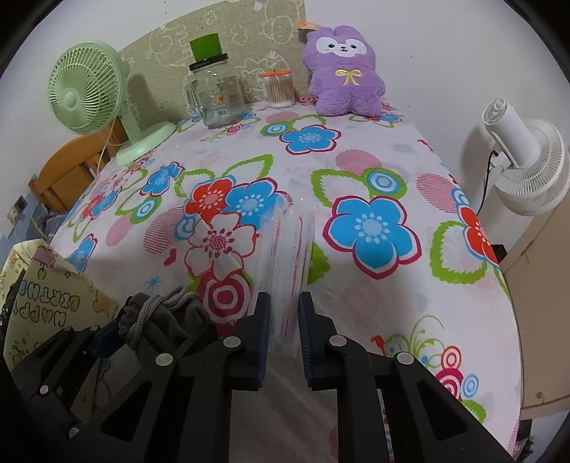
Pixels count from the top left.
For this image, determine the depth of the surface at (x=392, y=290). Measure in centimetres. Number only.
13.5
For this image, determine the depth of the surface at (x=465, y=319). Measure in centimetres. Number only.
10.9
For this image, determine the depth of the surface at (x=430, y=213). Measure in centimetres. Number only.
16.9
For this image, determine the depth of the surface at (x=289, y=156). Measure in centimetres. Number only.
25.2
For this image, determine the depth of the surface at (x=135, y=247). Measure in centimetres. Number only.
20.2
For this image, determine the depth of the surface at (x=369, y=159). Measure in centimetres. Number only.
22.9
